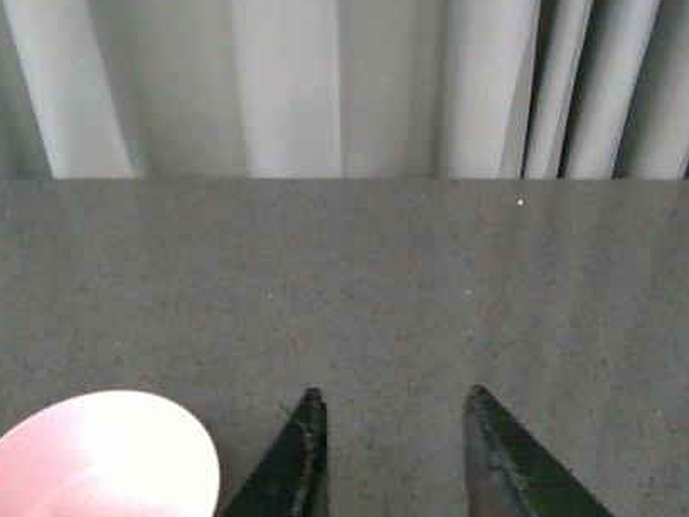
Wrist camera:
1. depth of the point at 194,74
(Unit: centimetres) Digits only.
58.6
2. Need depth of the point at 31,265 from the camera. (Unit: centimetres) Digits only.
51.2
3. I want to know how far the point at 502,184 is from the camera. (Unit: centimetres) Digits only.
61.3
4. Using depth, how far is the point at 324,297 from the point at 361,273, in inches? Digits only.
1.5
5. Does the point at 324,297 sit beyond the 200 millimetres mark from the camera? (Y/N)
Y
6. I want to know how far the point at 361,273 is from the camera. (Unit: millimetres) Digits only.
503
